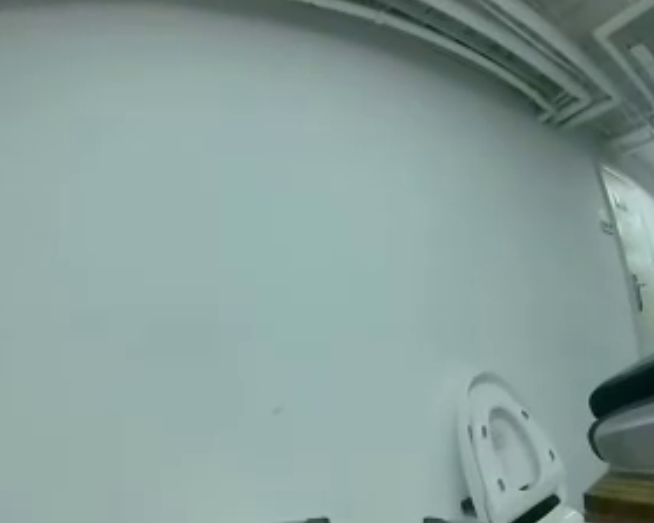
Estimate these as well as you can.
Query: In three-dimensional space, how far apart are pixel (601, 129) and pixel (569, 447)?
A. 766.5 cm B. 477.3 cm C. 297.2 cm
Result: C.
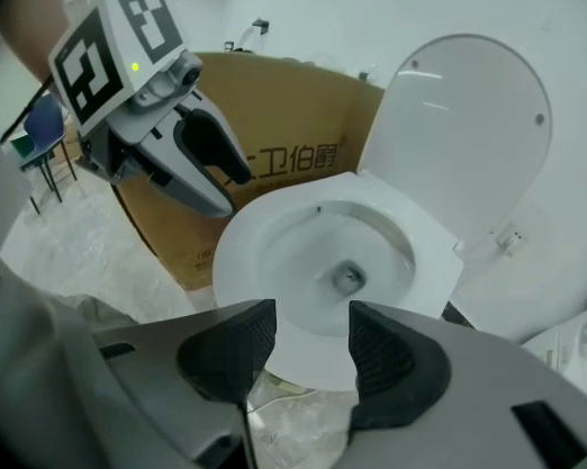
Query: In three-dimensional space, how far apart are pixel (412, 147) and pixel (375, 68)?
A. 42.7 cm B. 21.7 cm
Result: A.
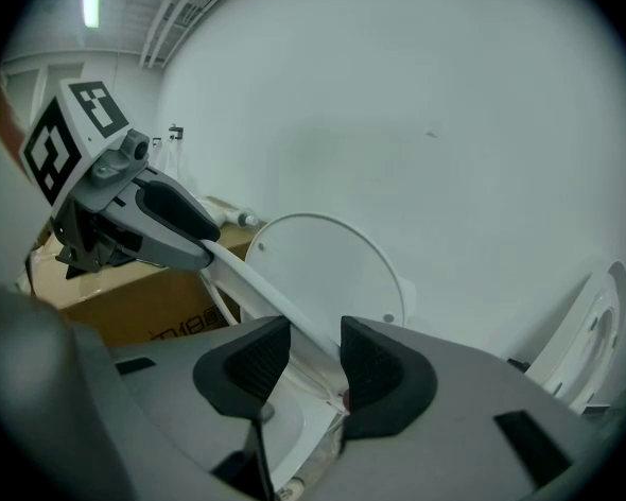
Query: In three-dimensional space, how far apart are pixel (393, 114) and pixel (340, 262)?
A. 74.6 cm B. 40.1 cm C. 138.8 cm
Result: B.
